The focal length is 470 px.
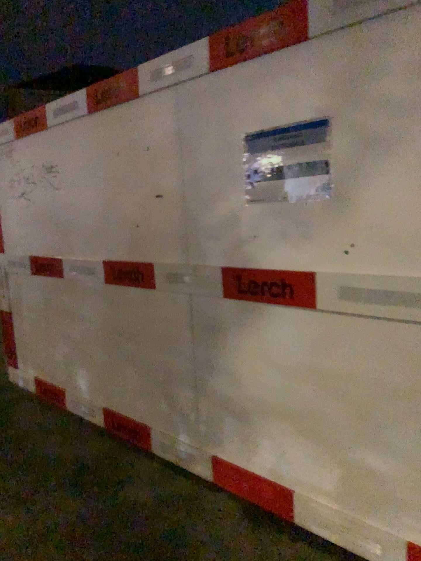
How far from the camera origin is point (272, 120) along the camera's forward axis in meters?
1.89

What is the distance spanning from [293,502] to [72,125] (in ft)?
8.06

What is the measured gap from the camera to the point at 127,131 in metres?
2.57

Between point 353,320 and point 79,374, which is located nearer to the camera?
point 353,320

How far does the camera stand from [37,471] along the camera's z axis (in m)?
2.63

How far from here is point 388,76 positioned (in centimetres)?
155

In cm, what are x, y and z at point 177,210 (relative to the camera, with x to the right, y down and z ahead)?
(-16, -32, 237)

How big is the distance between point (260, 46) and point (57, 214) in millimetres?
1941

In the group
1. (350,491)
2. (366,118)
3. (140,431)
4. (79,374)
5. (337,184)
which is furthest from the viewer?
(79,374)

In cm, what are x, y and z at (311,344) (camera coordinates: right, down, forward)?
(41, 28, 191)

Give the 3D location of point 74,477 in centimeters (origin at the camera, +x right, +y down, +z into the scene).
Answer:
(-73, 110, 253)

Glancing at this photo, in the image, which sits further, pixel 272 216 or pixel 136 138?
pixel 136 138

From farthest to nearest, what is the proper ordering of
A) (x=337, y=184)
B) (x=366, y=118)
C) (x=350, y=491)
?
(x=350, y=491), (x=337, y=184), (x=366, y=118)

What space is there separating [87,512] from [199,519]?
1.76 feet

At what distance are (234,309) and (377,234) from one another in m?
0.77

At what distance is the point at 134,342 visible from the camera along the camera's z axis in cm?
281

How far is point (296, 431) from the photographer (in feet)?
6.66

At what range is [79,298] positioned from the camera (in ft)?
10.5

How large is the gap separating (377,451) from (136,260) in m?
1.57

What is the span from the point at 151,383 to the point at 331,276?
1394 mm

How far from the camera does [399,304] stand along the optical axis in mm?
1616

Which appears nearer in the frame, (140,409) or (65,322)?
(140,409)

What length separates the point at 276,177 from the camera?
75.4 inches
